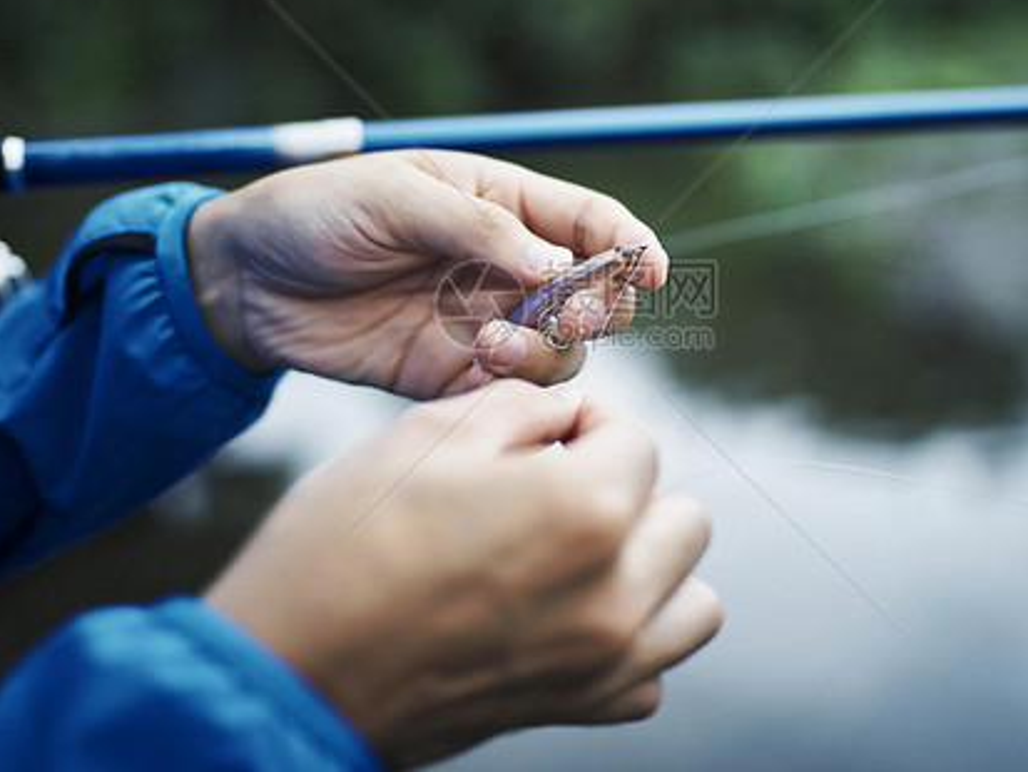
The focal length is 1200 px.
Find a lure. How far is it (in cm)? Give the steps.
Pixel: (573, 285)
Edges: (514, 324), (645, 247)
Size in pixels = sqrt((645 - 514)^2 + (324 - 247)^2) = 152 px
Real size ≈ 7.0 cm
Distance = focal length * real size / size in pixels = 1200 * 7.0 / 152 = 55.3 cm
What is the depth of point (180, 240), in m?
0.64
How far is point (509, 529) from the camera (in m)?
0.41
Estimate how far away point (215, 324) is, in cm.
63.6
